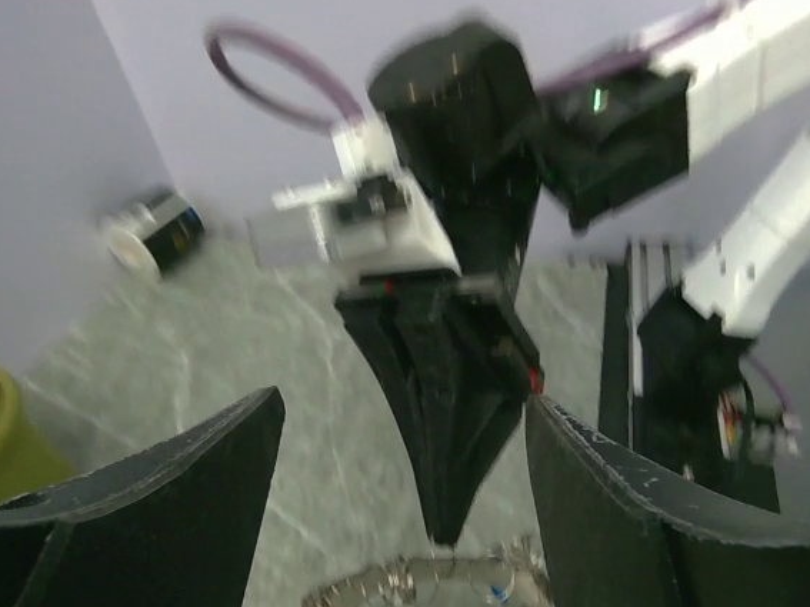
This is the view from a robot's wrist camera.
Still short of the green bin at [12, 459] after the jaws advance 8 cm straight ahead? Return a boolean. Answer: true
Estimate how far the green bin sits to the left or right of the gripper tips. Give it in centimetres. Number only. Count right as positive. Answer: -32.9
